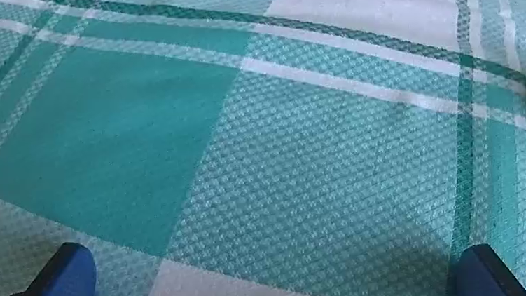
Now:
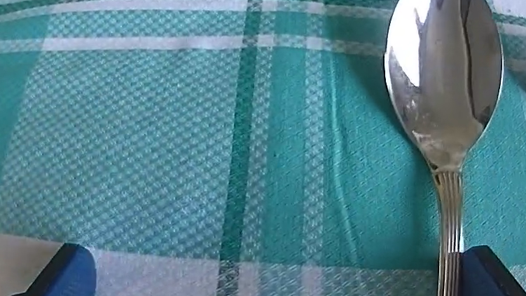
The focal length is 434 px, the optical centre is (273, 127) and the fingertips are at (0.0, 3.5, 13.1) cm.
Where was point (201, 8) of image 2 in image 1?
[417, 65]
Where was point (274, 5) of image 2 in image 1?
[484, 77]
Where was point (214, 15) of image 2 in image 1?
[429, 74]
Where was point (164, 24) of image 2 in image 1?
[381, 73]
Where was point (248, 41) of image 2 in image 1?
[463, 108]
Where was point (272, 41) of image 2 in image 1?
[486, 113]
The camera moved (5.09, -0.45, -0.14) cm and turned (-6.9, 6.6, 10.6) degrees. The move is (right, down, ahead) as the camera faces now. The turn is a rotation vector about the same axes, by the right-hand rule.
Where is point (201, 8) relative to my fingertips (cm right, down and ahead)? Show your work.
In image 1: (417, 65)
Lens distortion: small
Corrected for the turn = (417, 65) rotated by (6.9, -6.6, -10.6) degrees = (348, -8)
Parallax in x = 348 − 201 = 147 px
Pixels from centre = 348 − 273 = 75 px
Depth = (focal length × move right − pixels from centre × move ahead) / parallax = (434 × 5.09 − 75 × (-0.14)) / 147 = (2209.06 − (-10.5)) / 147 = 2219.56 / 147 = 15.1 cm
Right of the camera ≈ -2.6 cm
Down from the camera ≈ -4.3 cm
From the fingertips = (right, down, depth) − fingertips = (-2.6, -4.3, 15.1) − (0.0, 3.5, 13.1) = (-2.6, -7.8, 2.0) cm
Would the fingertips close on that exact spot? no
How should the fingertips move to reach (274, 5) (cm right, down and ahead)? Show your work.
In image 1: (484, 77)
Lens distortion: too large to triangulate
Estimated depth ≈ 14.4 cm
Right of the camera ≈ 0.0 cm
Down from the camera ≈ -4.2 cm
From the fingertips = (right, down, depth) − fingertips = (0.0, -4.2, 14.4) − (0.0, 3.5, 13.1) = (0.0, -7.7, 1.3) cm
Would the fingertips close on that exact spot? no
